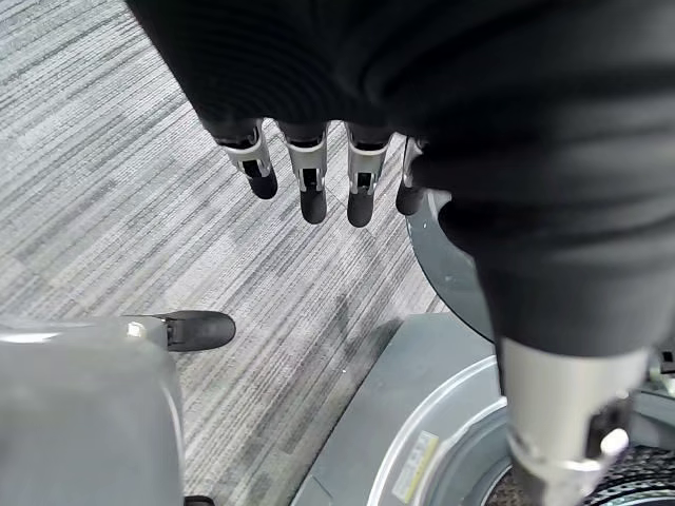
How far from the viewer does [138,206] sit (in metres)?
0.506

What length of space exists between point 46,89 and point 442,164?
25.69 inches

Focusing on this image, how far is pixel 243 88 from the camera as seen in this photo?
0.255ft

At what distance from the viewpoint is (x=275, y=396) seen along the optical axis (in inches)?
22.12

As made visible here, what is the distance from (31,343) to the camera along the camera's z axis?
210mm

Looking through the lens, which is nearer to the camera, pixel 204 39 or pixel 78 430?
pixel 204 39

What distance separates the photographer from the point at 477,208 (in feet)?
0.201

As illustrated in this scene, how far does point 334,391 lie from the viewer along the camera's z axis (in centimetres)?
61.0

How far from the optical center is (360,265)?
66.0cm

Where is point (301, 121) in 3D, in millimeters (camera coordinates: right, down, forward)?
(-11, -40, 87)

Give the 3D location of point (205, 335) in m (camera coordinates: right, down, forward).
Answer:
(-0.214, 0.099, 0.508)

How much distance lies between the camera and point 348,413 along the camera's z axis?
0.574 metres

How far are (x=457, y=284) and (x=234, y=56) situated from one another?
0.416m

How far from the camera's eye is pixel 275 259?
58.8cm

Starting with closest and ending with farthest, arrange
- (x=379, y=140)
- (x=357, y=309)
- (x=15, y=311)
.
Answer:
(x=379, y=140) → (x=15, y=311) → (x=357, y=309)

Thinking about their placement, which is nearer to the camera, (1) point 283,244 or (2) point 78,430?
(2) point 78,430

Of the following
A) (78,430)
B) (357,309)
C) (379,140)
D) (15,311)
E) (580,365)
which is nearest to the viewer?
(580,365)

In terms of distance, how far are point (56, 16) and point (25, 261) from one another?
0.372 meters

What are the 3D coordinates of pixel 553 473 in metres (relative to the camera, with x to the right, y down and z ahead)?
(0.051, 0.050, 0.081)

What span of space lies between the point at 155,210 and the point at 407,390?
48.2cm

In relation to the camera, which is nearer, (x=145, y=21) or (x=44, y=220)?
(x=145, y=21)

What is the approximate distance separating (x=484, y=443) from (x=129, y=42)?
78.1cm

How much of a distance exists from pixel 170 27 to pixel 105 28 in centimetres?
65.1
